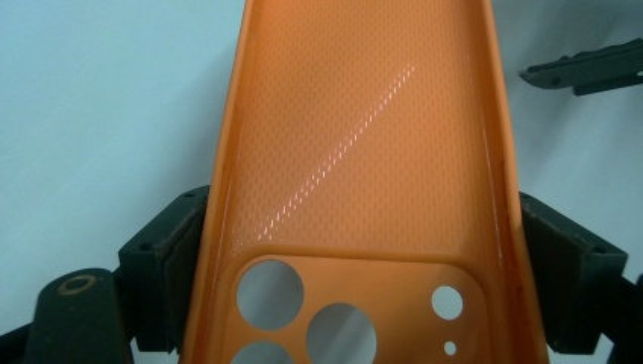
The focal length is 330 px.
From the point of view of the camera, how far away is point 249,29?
0.094 metres

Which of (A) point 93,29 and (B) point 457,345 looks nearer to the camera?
(B) point 457,345

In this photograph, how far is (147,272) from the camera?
61 millimetres

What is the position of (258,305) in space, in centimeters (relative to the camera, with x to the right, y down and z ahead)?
(-2.7, 5.3, 14.1)

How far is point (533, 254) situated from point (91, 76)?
20.5 cm

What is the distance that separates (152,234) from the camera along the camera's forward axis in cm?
6.7

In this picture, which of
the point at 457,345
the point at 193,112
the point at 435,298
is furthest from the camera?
the point at 193,112

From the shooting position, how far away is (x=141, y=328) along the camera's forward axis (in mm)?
64

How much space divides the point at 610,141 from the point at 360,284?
0.573 ft

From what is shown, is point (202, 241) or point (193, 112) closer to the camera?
point (202, 241)

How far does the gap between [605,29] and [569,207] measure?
11.3 centimetres

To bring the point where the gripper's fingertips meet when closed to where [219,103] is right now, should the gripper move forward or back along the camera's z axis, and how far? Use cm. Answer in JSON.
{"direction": "forward", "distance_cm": 5.4}

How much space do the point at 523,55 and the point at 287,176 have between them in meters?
0.170

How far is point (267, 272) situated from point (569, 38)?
0.687 feet

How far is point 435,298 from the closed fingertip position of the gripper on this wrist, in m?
0.068

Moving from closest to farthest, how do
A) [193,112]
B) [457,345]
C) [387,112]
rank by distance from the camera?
[457,345] < [387,112] < [193,112]

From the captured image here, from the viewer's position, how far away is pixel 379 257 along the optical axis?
7.9 cm

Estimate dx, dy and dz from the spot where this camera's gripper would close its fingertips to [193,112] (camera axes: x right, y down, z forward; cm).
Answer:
(-7.4, -4.2, 5.2)

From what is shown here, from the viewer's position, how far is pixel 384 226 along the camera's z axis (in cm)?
8.2

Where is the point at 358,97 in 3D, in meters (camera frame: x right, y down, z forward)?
(0.011, -0.024, 0.094)

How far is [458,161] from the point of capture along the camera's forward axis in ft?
0.287

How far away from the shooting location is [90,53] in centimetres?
17.3

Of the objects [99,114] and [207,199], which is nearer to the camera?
[207,199]

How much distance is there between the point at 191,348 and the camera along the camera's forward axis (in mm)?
67

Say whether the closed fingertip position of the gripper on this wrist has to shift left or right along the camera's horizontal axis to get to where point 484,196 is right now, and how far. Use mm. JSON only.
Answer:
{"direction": "right", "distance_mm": 32}

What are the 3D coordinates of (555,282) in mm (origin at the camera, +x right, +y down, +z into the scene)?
(47, 20, 66)
